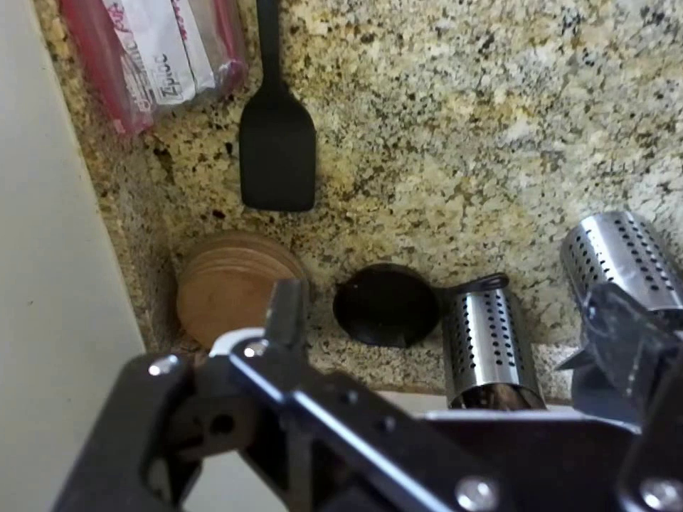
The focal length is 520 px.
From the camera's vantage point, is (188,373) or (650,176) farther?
(650,176)

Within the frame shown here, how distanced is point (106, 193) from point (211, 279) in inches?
6.66

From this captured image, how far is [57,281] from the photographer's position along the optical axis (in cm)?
58.6

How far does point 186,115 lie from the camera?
0.661 meters

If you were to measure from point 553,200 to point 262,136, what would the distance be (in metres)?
0.382

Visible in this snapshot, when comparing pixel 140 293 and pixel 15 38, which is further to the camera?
pixel 140 293

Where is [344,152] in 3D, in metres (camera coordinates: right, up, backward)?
(0.004, 0.132, -0.664)

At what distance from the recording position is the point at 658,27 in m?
0.536

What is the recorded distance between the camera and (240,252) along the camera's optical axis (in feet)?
2.325

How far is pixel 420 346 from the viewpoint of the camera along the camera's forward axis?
2.599ft

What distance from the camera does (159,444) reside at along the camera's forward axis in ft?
0.289

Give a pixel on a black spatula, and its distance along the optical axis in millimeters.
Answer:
(277, 153), 673 millimeters

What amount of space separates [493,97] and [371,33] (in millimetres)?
157

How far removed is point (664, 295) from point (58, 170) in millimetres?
656

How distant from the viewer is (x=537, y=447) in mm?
88

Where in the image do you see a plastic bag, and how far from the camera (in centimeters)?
(168, 64), 56.5 centimeters

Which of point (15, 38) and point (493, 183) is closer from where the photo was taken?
point (15, 38)

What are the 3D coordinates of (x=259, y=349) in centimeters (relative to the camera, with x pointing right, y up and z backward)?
(-1.8, -2.1, -11.5)

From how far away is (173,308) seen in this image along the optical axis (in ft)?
2.660
